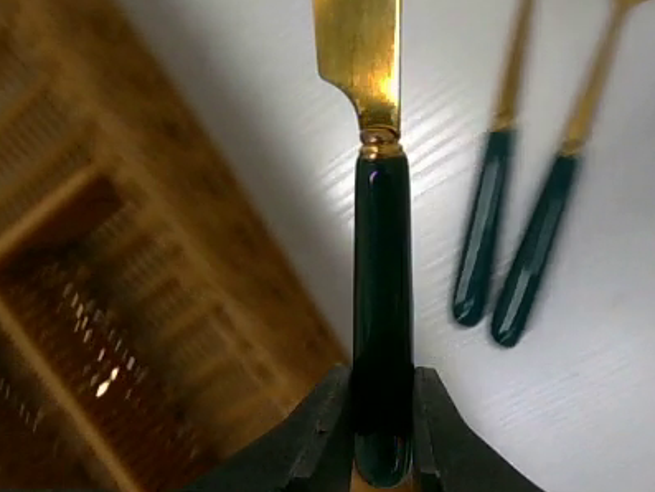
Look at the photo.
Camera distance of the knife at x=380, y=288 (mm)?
About 127 mm.
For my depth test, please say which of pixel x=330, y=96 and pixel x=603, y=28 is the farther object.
Pixel x=330, y=96.
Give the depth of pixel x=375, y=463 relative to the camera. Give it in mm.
About 134 mm.
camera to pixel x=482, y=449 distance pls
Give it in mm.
About 91 mm.
